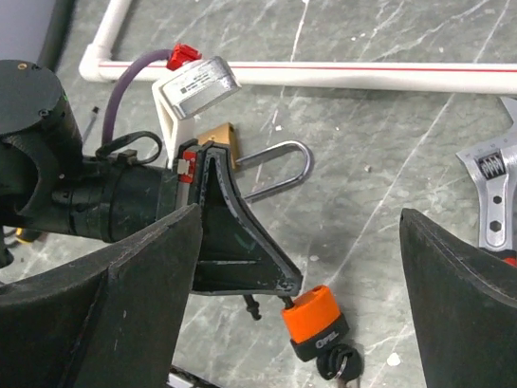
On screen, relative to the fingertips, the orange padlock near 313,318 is lower.
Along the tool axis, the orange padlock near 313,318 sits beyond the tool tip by 3.1 cm.
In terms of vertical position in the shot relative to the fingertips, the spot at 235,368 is further down.
